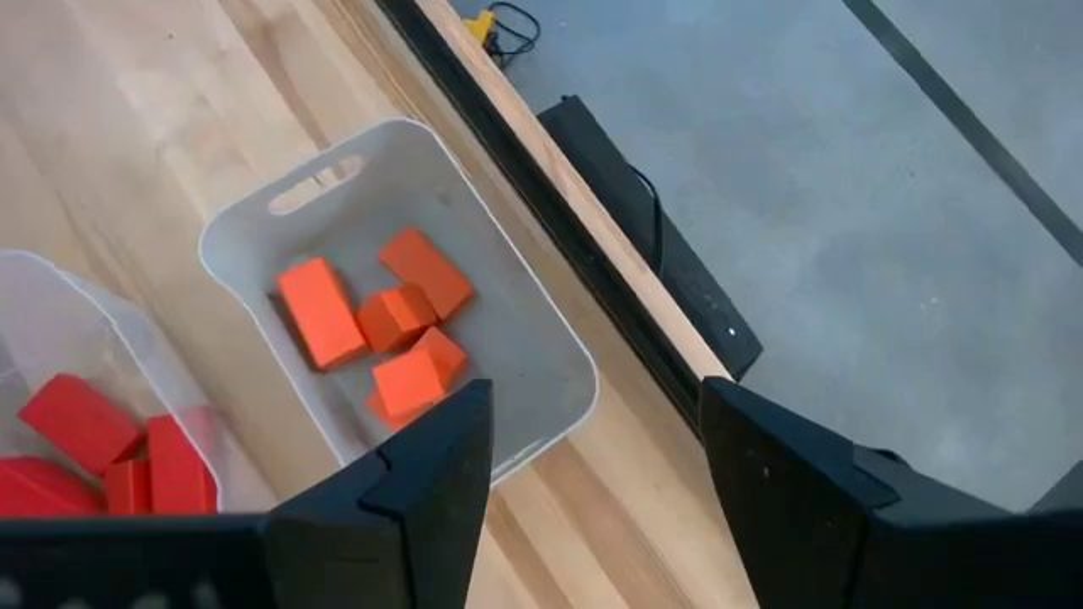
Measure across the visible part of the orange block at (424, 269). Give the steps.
Physical size ≈ 6.1 cm
Opposite edges: (394, 239), (461, 306)
Apparent size = √((461 − 394)² + (306 − 239)²) = 95 px
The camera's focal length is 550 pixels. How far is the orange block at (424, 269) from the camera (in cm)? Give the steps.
Depth = focal length × physical size / apparent size = 550 × 6.1 / 95 = 35.3 cm
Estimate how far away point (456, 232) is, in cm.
36.9
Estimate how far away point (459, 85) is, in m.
0.393
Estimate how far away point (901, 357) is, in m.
1.297
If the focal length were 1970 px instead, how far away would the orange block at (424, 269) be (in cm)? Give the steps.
Depth = focal length × physical size / apparent size = 1970 × 6.1 / 95 = 126.5 cm
